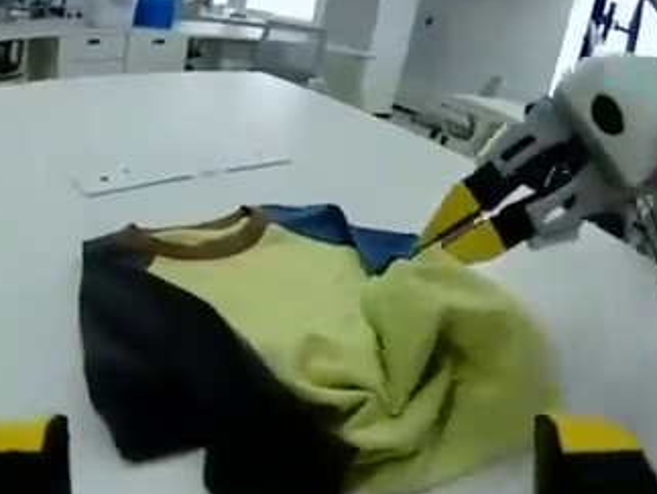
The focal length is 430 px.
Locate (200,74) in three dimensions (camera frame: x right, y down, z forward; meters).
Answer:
(-0.341, -0.468, 1.055)

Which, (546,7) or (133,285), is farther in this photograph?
(546,7)

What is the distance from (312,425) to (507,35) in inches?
212.04

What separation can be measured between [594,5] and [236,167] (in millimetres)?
955

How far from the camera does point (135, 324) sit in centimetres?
21.8

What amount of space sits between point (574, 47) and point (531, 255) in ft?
15.936

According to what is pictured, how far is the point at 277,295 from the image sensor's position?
325mm

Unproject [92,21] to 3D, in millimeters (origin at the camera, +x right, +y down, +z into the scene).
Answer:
(-1346, -1315, 1955)

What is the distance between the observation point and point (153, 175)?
0.462 m

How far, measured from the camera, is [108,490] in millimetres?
164

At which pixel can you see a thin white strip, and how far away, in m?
[173, 177], 0.466 m

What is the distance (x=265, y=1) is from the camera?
555.2 centimetres

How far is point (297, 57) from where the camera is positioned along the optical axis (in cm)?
268.4

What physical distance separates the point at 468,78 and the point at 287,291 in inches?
207.05

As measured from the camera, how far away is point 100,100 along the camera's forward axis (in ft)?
2.246

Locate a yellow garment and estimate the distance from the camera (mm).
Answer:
[330,354], 217 mm

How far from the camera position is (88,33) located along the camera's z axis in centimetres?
180.7

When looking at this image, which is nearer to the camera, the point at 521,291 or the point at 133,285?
the point at 133,285

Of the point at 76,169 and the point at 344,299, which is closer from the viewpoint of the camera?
the point at 344,299
